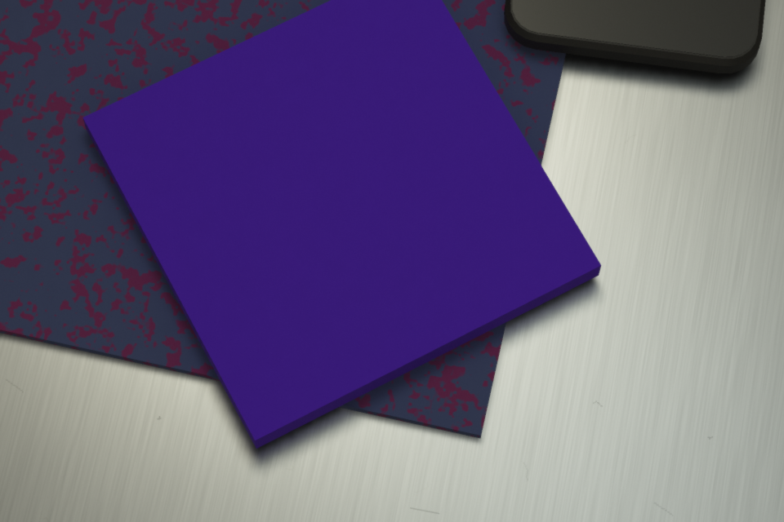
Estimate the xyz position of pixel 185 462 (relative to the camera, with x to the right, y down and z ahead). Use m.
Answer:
(-0.055, 0.054, 0.628)

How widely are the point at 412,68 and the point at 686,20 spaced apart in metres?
0.078

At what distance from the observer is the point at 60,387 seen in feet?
2.082

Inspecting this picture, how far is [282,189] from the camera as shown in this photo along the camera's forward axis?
0.644 metres

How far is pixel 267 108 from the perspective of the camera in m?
0.652

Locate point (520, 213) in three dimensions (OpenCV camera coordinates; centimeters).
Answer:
(3.5, -1.3, 64.2)

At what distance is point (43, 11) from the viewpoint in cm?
67.1

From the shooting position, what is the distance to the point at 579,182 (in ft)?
2.155

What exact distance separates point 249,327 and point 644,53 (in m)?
0.136

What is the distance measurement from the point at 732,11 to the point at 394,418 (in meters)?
0.151

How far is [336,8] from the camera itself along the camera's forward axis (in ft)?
2.175

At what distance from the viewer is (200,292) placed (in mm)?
633

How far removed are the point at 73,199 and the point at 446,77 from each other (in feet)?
0.356

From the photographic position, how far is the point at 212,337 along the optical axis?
24.75 inches

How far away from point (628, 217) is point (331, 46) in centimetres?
9.5

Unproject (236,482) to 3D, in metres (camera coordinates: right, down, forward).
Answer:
(-0.041, 0.059, 0.626)

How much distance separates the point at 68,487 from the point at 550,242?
0.145 meters

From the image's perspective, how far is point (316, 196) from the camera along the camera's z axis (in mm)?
643
